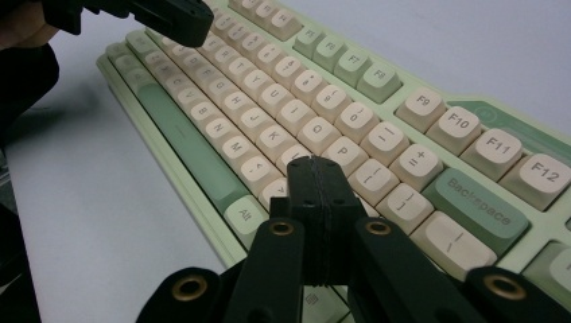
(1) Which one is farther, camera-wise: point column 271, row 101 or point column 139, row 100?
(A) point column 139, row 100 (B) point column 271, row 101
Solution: A
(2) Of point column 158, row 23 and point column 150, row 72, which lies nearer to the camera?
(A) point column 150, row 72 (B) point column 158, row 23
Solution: B
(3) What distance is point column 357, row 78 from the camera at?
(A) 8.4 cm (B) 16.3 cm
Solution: B
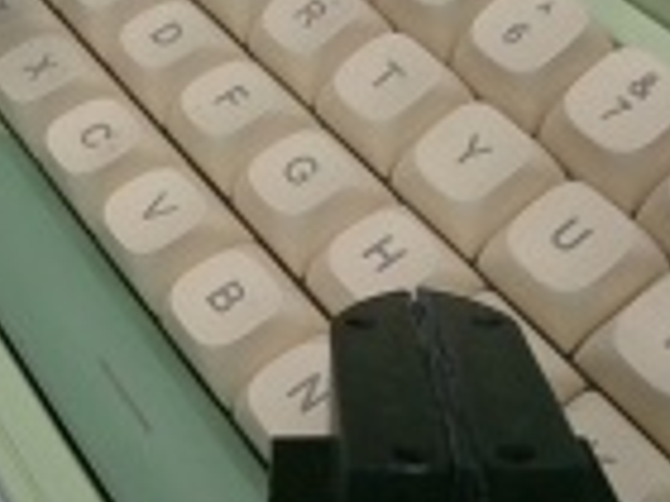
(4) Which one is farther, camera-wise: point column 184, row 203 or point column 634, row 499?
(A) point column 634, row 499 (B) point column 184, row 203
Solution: B
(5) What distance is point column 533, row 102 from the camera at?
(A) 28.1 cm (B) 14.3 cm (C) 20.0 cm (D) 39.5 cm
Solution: B
